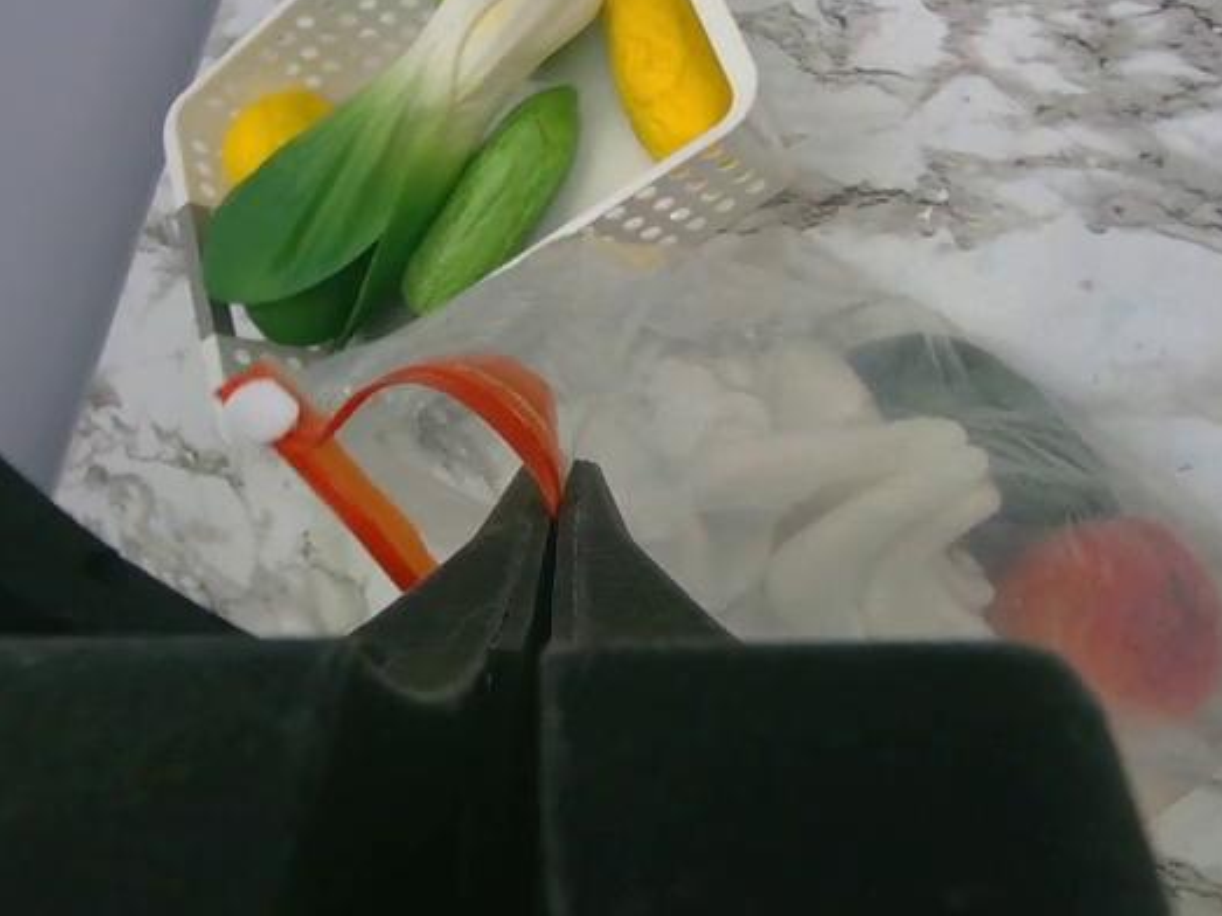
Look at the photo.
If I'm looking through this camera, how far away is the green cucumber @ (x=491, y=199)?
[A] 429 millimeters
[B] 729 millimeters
[A]
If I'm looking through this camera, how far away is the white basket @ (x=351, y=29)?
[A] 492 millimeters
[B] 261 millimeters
[A]
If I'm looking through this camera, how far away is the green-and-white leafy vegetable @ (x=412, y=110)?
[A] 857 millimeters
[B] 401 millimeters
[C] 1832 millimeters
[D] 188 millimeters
[B]
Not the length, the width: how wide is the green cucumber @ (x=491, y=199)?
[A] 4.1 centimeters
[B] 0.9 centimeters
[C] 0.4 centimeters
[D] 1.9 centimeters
[A]
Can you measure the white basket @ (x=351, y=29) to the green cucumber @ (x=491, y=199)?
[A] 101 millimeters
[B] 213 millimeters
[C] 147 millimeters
[C]
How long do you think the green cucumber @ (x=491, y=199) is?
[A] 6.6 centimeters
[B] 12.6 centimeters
[B]
